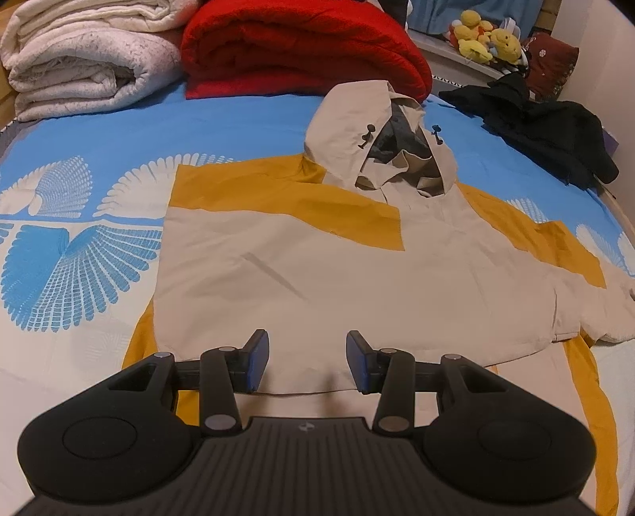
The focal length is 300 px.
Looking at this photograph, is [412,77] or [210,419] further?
[412,77]

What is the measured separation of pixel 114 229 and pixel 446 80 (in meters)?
1.290

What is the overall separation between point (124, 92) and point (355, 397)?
70.7 cm

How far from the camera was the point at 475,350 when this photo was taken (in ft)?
0.904

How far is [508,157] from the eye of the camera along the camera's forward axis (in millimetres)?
621

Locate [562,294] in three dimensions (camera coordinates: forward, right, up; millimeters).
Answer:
(344, 397, -44)

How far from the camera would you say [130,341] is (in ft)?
0.758

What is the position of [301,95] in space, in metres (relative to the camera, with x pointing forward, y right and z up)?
(0.597, -0.022, 0.388)

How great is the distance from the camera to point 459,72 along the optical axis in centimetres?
94.2

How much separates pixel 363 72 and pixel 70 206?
61.1 cm

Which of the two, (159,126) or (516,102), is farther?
(516,102)

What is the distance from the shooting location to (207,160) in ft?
1.353

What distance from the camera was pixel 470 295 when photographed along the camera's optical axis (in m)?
0.320

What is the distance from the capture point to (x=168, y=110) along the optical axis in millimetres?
510

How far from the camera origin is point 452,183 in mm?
403

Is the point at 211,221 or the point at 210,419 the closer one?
the point at 210,419

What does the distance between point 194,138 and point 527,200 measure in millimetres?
668

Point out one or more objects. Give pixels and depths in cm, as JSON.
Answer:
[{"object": "beige-and-mustard hooded jacket", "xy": [317, 258], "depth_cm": 30.3}, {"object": "blue patterned bed", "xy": [237, 127], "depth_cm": 48.3}]
